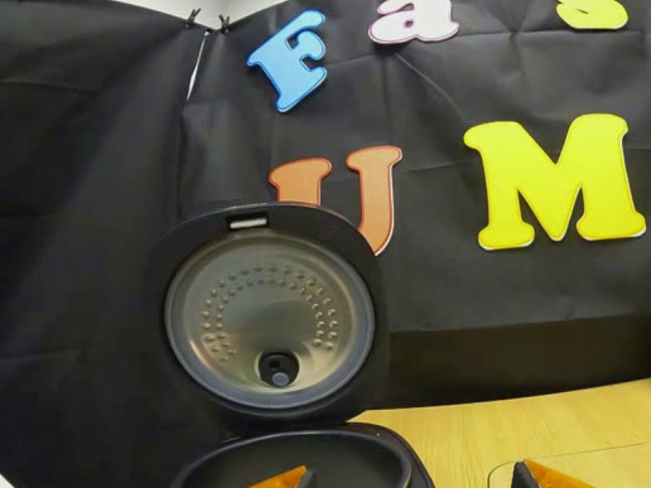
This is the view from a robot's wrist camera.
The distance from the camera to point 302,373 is 35.3 cm.
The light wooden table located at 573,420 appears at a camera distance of 50.6 cm.
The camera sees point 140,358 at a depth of 83.1 cm.
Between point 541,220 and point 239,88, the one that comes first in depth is point 541,220.
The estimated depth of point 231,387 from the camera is 34.6 cm.
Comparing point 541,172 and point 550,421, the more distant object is point 541,172.
